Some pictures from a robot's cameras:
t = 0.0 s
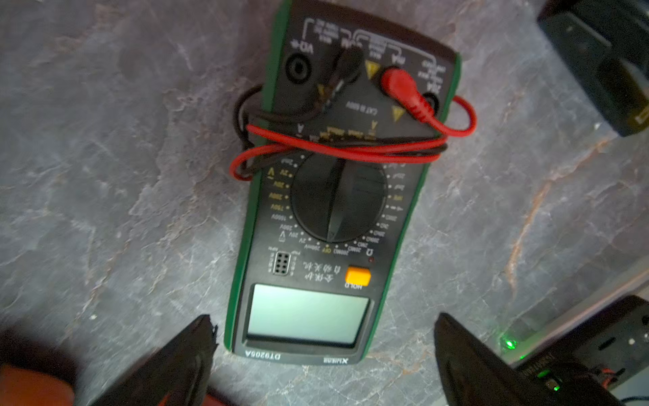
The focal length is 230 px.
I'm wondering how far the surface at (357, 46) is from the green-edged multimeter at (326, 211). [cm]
6.3 cm
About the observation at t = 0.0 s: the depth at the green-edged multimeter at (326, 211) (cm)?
10.5 cm
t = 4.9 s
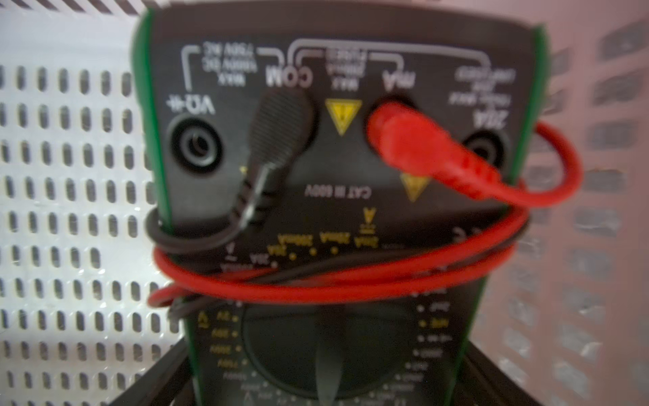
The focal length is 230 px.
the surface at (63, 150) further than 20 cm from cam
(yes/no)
no
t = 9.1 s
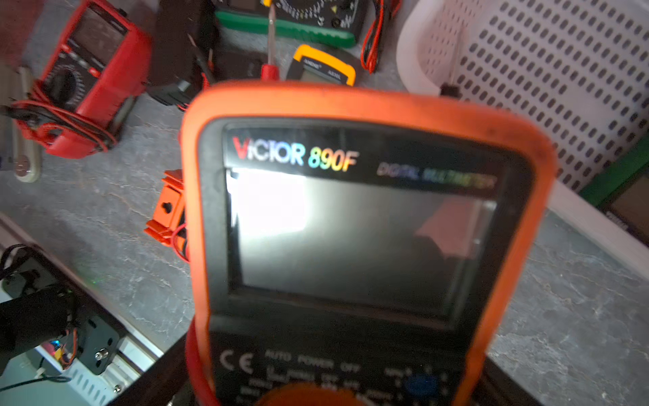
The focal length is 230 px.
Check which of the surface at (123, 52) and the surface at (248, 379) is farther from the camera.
the surface at (123, 52)
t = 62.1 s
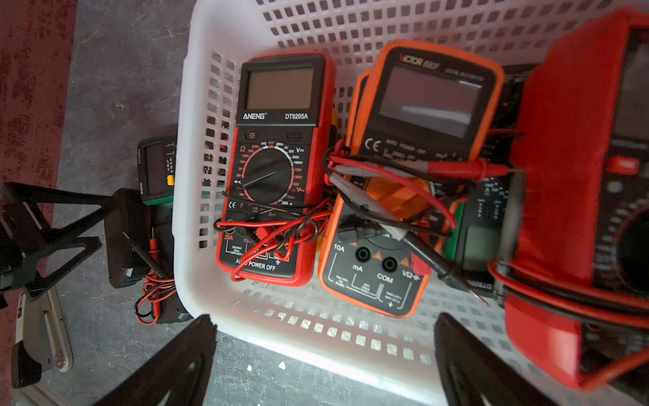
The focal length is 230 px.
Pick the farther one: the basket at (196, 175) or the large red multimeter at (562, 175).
the basket
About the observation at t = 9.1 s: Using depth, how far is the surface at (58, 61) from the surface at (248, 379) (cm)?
39.3 cm
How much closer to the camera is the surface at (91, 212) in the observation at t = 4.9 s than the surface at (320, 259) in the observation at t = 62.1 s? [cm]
5.6 cm
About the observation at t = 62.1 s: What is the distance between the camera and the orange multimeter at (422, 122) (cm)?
14.6 cm
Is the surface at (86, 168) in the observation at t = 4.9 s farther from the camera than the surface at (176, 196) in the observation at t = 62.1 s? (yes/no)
no
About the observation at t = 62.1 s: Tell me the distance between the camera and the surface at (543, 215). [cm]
12.5 cm
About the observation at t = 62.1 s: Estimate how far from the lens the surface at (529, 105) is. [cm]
13.8 cm
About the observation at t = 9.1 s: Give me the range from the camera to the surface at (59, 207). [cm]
32.8 cm
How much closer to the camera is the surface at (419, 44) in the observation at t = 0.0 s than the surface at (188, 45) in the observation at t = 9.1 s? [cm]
14.6 cm
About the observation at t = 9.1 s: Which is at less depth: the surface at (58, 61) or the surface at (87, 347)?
the surface at (58, 61)
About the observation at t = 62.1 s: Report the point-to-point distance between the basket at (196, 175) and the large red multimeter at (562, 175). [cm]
24.3 cm
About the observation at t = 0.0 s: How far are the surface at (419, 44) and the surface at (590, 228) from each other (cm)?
19.6 cm
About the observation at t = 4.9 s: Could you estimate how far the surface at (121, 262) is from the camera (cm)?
11.5 cm
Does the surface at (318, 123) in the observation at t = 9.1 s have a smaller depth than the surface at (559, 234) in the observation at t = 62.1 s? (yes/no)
yes
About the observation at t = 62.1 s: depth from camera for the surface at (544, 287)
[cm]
11.8 cm
